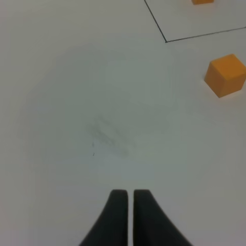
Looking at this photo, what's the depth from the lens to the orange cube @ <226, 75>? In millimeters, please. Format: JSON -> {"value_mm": 396}
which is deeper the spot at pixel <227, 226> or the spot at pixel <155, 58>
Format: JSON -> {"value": "spot at pixel <155, 58>"}
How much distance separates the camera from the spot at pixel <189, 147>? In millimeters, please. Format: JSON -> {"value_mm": 373}
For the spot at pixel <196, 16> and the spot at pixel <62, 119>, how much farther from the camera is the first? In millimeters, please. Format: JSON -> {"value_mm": 120}
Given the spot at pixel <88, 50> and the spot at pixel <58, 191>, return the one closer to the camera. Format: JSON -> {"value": "spot at pixel <58, 191>"}
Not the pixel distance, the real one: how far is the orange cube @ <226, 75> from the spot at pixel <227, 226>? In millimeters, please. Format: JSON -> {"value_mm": 183}
